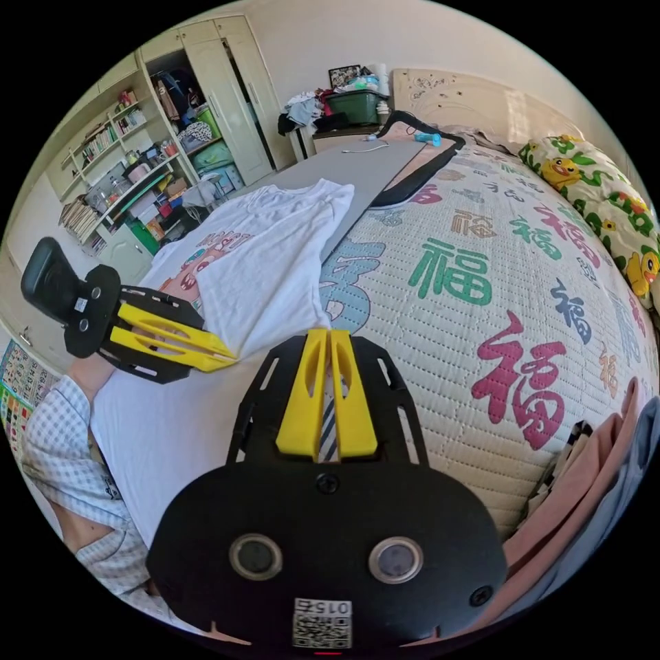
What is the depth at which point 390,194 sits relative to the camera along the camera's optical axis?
11.07 inches

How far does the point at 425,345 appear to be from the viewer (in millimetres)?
146

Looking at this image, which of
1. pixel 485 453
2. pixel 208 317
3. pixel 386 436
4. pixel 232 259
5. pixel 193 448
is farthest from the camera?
pixel 232 259

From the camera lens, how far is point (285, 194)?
0.344 metres

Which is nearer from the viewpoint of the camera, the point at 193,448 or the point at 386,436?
the point at 386,436

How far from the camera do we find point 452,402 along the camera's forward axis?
0.393ft

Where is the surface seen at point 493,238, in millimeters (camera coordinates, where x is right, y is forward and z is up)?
(220, 186, 129)

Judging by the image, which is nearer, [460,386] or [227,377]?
[460,386]

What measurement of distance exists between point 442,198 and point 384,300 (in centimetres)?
26.5

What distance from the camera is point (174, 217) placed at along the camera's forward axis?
4.707 feet

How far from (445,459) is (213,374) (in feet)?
0.689

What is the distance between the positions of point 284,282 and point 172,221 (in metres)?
2.360

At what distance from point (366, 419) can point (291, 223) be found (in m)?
0.295

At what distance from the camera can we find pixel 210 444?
136 millimetres

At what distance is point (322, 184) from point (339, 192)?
76 millimetres

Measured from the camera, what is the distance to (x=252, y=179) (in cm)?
160.9

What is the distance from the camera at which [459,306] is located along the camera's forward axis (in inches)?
6.13

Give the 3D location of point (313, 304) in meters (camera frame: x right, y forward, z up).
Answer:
(-0.017, 0.179, 0.028)

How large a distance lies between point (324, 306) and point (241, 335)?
8.8cm

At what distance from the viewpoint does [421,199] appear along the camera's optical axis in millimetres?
263

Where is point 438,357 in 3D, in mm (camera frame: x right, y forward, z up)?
(85, 139, -18)

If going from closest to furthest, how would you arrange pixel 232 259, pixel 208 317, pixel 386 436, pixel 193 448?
pixel 386 436, pixel 193 448, pixel 208 317, pixel 232 259

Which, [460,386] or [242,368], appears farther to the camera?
[242,368]
